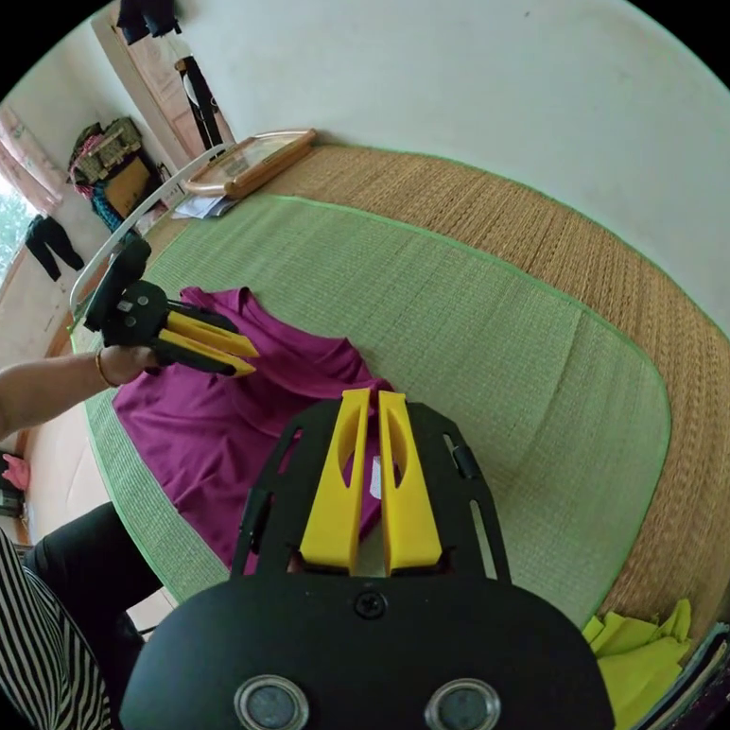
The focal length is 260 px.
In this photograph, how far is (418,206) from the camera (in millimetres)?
598

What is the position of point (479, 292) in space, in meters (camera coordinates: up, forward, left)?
(0.140, 0.464, -0.212)

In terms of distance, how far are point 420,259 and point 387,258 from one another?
0.07 m

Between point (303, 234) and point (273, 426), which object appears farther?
point (303, 234)

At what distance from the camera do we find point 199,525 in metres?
0.35

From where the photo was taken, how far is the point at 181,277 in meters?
0.68

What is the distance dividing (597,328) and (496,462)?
1.105ft

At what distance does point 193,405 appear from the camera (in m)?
0.47

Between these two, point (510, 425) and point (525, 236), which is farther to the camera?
point (525, 236)

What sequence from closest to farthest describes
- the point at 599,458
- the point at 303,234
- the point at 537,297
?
the point at 599,458
the point at 537,297
the point at 303,234

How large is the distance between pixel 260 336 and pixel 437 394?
1.142 ft

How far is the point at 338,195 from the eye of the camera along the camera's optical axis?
67.8cm

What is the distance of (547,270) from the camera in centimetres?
46.1

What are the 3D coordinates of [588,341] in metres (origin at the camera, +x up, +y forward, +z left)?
(0.057, 0.381, -0.405)

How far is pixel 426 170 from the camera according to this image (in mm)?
667

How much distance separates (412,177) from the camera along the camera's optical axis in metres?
0.66

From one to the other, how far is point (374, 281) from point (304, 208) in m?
0.37

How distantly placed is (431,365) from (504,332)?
0.15 meters

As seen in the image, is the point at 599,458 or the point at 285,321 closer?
the point at 599,458

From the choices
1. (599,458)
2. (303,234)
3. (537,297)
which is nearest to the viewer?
(599,458)

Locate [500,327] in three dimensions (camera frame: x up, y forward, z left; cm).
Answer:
(7.1, 42.8, -23.5)

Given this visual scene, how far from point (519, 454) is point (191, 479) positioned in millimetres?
560

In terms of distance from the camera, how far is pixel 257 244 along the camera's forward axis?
25.68 inches
